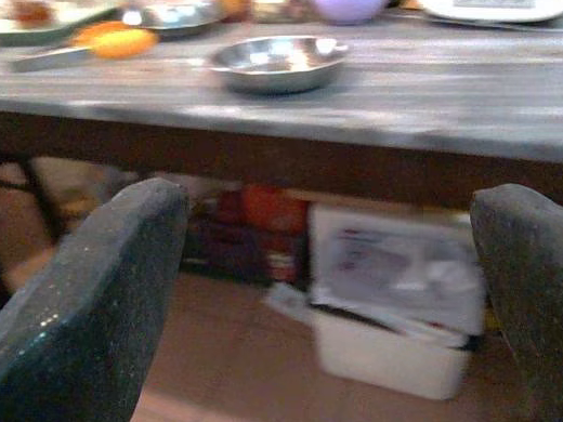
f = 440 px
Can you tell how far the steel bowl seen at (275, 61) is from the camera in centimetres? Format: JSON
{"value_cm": 50.7}
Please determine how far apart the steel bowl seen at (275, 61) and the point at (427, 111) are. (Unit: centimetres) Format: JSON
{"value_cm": 20.3}
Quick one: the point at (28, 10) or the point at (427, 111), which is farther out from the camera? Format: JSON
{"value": "point at (28, 10)"}
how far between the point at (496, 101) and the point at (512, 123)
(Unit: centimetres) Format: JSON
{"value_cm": 5.2}
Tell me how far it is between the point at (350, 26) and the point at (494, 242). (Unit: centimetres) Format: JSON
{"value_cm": 68.3}
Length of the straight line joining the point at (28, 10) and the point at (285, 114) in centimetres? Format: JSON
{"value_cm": 56.4}
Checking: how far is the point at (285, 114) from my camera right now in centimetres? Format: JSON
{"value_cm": 40.2}
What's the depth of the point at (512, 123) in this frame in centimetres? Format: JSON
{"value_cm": 35.6}
